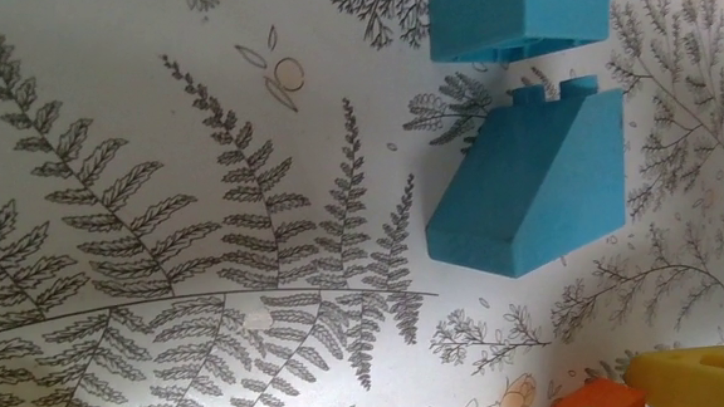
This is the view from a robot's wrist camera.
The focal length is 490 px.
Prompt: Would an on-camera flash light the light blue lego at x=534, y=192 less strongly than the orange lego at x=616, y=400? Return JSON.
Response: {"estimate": "no"}

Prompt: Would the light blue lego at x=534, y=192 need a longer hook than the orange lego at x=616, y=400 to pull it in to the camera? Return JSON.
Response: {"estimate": "no"}

